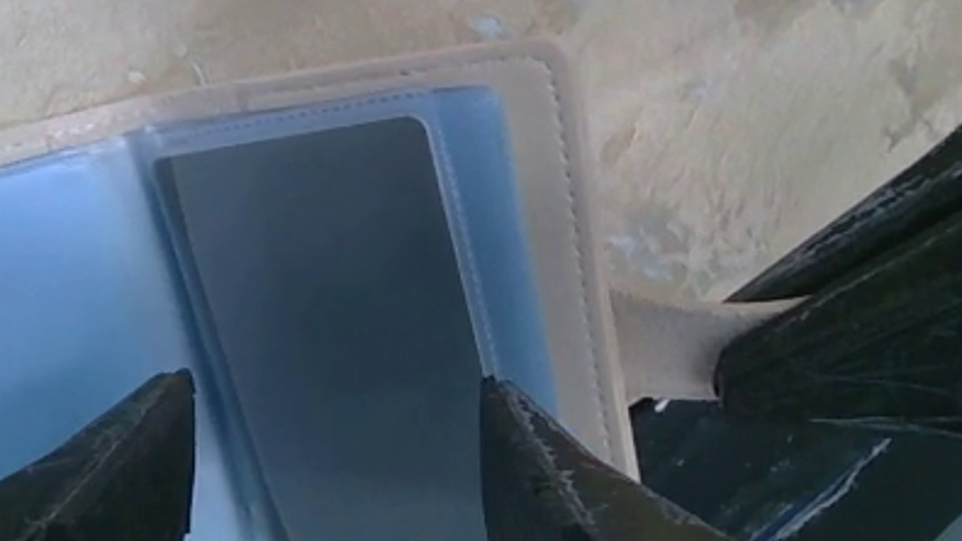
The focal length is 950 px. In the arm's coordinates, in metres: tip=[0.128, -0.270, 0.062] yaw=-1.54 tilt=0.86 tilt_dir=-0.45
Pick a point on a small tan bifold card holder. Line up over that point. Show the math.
Small tan bifold card holder: at (356, 242)
Spot straight below the gripper: (263, 358)
Error right in the picture ~ 0.009 m
Error up in the picture ~ 0.023 m
Picture right, in the arm's axes = (cos(yaw), sin(yaw)) = (cos(-1.54), sin(-1.54)) = (0.031, -1.000)
Picture up, in the arm's axes = (-sin(yaw), cos(yaw)) = (1.000, 0.031)
Move = error right * picture right + error up * picture up = 0.009 * (0.031, -1.000) + 0.023 * (1.000, 0.031) = (0.023, -0.008) m
New position = tip + move = (0.128, -0.270) + (0.023, -0.008) = (0.151, -0.278) m
Distance to move = sqrt(0.023**2 + (-0.008)**2) = 0.024 m
Lined up already (within 0.02 m)? 0.024 >= 0.02, so no
